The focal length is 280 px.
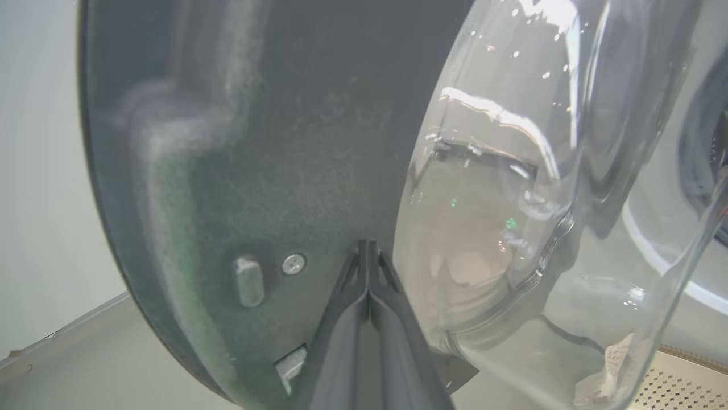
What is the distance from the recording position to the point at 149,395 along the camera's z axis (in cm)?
47.0

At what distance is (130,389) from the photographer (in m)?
0.485

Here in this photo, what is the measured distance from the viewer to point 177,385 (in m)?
0.490

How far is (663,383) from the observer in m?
0.356

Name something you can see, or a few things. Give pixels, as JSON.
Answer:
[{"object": "glass bowl", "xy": [512, 199]}]
